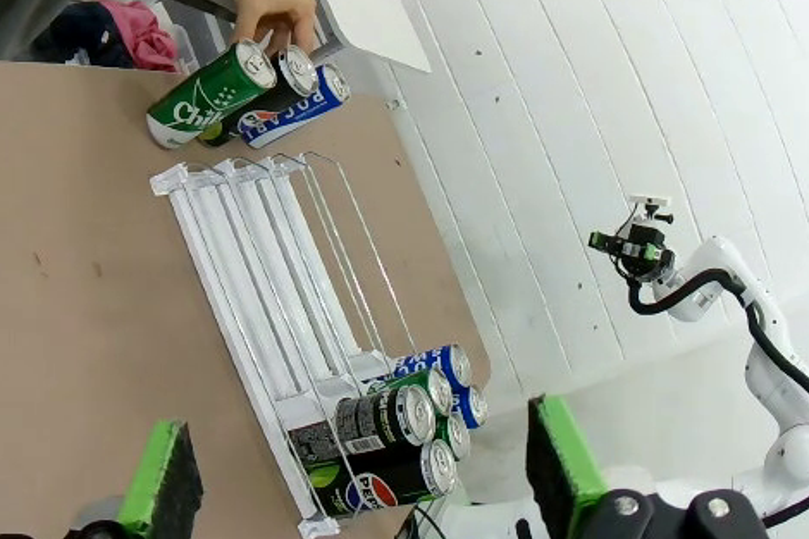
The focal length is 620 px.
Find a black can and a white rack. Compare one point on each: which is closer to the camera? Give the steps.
Black can: at (393, 419), depth ~ 52.2 cm
White rack: at (255, 248), depth ~ 65.4 cm
Depths: 52.2 < 65.4
Answer: black can
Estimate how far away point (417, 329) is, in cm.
95.6
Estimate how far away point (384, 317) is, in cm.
87.8
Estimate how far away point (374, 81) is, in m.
2.208
